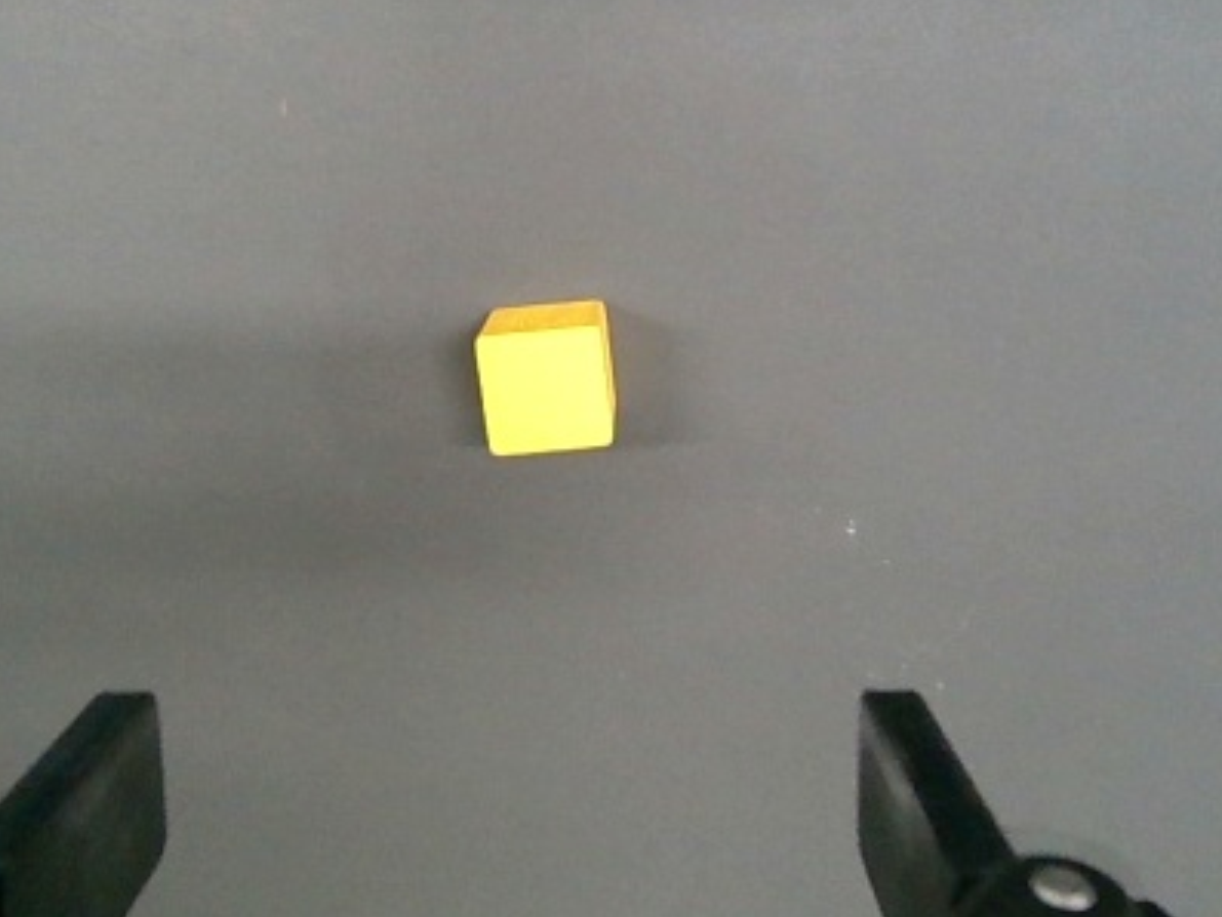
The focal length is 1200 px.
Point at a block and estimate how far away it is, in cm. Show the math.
Pixel: (546, 352)
Endpoints: (539, 307), (552, 451)
Span in the image = √((552 − 539)² + (451 − 307)²) = 145 px
Real span ≈ 6.1 cm
Depth = focal length × real span ÷ span in the image = 1200 × 6.1 ÷ 145 = 50.5 cm
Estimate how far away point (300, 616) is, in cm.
56.2
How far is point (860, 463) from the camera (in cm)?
53.0
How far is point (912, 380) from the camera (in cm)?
52.0
